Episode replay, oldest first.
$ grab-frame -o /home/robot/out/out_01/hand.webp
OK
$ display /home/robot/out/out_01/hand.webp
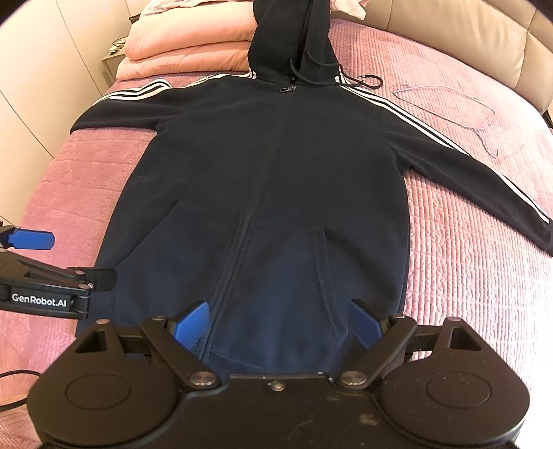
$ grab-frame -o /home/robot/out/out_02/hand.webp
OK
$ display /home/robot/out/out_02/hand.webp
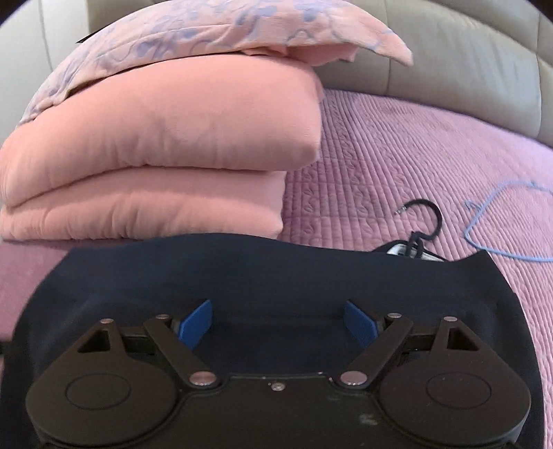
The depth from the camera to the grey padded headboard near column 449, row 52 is 41.7 centimeters.
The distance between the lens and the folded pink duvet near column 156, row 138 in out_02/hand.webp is 18.1 centimeters.
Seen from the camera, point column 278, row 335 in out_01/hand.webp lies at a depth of 29.4 centimeters.
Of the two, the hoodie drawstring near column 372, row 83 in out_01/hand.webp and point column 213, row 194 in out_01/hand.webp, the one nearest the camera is point column 213, row 194 in out_01/hand.webp.
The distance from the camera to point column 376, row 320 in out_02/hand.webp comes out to 9.3 centimeters.
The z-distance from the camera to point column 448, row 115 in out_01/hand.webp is 50.8 centimeters.
